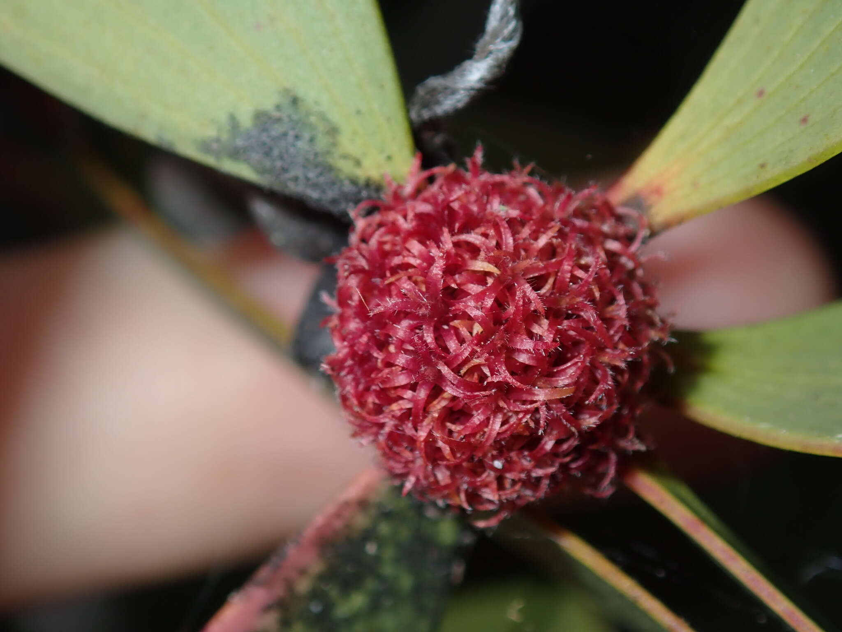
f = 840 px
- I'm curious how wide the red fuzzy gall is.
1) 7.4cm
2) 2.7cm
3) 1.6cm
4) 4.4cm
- 3
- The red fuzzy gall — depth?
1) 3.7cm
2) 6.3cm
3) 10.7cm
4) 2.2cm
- 1
